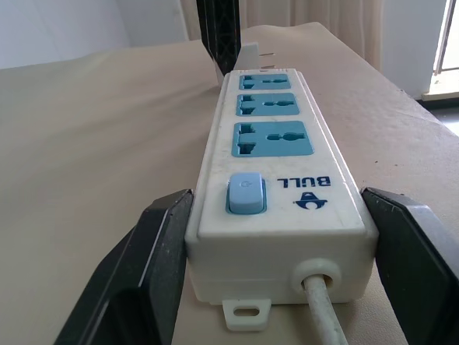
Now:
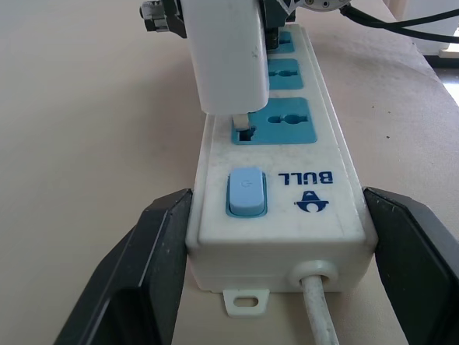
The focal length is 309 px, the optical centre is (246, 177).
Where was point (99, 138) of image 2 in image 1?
[91, 205]
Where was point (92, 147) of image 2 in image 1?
[85, 214]
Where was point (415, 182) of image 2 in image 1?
hidden
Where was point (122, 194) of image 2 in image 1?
hidden
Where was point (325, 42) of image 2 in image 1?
hidden
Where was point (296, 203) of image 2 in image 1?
moved
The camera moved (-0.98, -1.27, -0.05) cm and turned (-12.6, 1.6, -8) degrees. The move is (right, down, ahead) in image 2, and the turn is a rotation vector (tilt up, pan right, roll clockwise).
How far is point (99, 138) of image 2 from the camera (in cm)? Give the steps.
Same point in image 1: (91, 205)
Lens distortion: small
With the camera's turn undone = (91, 205) rotated by (12.6, -1.6, 8) degrees = (80, 114)
Parallax in y = 114 - 138 = -24 px
Pixels from centre = 114 - 177 = -63 px
Depth = (focal length * move down - pixels from centre * move ahead) / parallax = (309 * (-1.27) - (-63) * (-0.05)) / (-24) = (-392.43 - 3.15) / (-24) = -395.58 / (-24) = 16.5 cm
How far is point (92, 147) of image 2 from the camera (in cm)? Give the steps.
Same point in image 1: (85, 214)
Lens distortion: small
With the camera's turn undone = (85, 214) rotated by (12.6, -1.6, 8) degrees = (74, 122)
Parallax in y = 122 - 147 = -25 px
Pixels from centre = 122 - 177 = -55 px
Depth = (focal length * move down - pixels from centre * move ahead) / parallax = (309 * (-1.27) - (-55) * (-0.05)) / (-25) = (-392.43 - 2.75) / (-25) = -395.18 / (-25) = 15.8 cm
